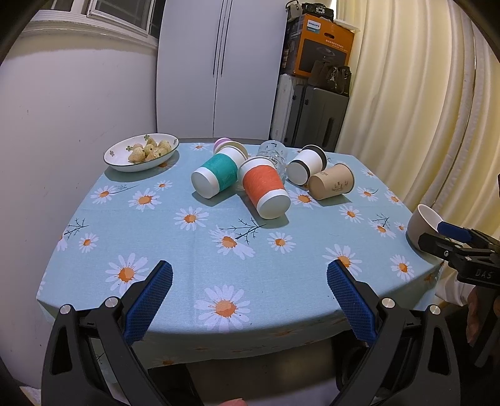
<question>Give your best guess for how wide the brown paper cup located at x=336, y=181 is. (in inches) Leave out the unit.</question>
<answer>2.2</answer>
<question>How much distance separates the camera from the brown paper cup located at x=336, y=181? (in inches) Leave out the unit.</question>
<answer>13.9</answer>
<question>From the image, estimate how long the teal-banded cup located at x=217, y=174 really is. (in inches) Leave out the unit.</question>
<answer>4.4</answer>
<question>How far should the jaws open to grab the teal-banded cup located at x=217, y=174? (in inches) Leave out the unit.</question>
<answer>2.4</answer>
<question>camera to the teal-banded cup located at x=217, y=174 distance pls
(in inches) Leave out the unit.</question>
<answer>12.4</answer>
